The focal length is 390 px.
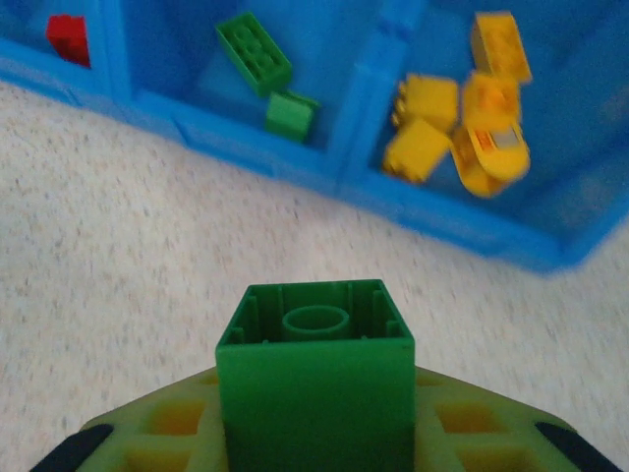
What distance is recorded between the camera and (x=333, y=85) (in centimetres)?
31.7

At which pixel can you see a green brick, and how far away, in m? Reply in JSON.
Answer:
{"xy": [314, 379], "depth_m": 0.061}

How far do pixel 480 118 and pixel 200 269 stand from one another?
0.22 m

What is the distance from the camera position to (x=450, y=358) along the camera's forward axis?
26.2cm

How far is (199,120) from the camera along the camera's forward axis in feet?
0.79

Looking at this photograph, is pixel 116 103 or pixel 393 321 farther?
pixel 116 103

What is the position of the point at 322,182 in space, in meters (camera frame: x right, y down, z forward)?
(0.004, -0.036, 0.243)

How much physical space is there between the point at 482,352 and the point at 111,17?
0.31m

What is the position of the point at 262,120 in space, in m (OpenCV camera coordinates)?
(-0.042, -0.094, 0.303)

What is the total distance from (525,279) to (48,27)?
1.300ft

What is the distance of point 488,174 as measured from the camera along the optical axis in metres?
0.27

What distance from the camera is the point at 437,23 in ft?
1.12

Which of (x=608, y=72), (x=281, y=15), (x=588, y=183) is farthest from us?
(x=281, y=15)

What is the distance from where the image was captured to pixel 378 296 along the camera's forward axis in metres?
0.08

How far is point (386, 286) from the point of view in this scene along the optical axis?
0.27m

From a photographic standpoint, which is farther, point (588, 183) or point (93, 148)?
point (93, 148)

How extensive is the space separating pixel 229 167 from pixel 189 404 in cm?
24.4

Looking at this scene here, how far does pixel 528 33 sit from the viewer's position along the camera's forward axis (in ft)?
1.10
